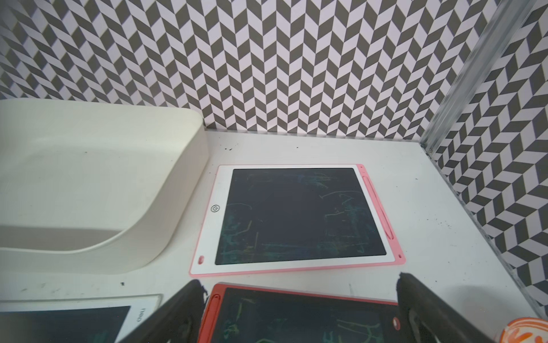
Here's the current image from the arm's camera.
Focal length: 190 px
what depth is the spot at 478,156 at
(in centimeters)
37.4 cm
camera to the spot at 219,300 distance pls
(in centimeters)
22.0 cm
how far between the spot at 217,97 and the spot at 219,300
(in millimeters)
373 mm
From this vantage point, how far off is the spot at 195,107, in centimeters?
44.6 cm
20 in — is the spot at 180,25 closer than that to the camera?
yes
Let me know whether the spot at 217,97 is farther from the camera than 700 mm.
no
